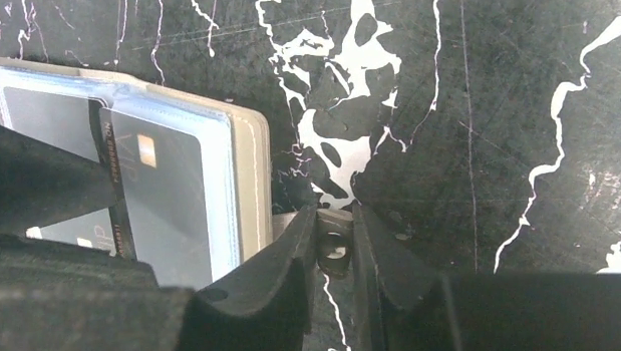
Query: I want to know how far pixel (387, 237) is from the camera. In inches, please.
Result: Close to 4.3 inches.
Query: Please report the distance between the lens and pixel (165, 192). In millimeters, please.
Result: Estimated at 165 millimeters.
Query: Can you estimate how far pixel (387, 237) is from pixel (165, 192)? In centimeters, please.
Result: Roughly 9.2 centimeters.
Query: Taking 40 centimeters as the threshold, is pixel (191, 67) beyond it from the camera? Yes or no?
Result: no
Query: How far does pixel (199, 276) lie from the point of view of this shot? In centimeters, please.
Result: About 17.7 centimeters from the camera.
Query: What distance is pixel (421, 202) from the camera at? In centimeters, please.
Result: Approximately 14.1 centimeters.
